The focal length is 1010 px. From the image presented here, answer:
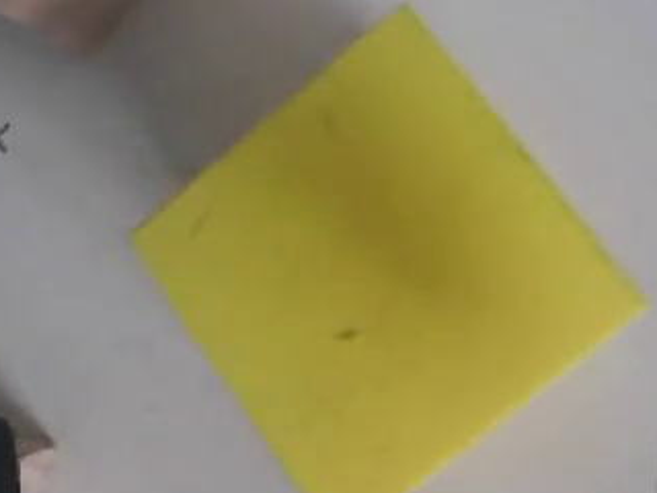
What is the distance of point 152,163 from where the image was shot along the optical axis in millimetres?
233

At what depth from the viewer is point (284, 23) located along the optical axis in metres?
0.228

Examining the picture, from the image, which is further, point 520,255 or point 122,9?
point 122,9

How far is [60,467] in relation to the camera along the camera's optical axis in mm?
233

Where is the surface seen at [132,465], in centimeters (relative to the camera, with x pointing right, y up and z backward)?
(-4.4, -4.9, -23.0)

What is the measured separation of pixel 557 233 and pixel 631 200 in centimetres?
6.4

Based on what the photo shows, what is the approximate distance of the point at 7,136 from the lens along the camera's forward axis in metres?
0.241

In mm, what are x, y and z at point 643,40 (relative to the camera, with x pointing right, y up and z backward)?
(66, 43, -212)

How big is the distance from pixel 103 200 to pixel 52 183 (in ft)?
0.044

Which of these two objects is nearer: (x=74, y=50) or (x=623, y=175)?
(x=623, y=175)

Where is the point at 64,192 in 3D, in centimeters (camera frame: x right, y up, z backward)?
(-6.2, 1.3, -23.7)

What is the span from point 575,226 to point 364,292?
0.112 feet

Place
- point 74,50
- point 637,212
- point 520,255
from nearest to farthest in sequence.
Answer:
point 520,255 < point 637,212 < point 74,50

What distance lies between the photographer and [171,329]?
230 millimetres

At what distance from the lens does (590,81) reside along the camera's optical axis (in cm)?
21.4

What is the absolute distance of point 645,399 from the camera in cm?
20.8

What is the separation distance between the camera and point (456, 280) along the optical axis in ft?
0.516

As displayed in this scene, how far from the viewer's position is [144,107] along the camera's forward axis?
0.767 feet

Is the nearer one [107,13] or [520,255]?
[520,255]

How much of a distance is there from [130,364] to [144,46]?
0.073 metres

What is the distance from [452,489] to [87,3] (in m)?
0.131

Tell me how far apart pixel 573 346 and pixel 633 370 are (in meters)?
0.062

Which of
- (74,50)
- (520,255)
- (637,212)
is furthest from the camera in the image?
(74,50)
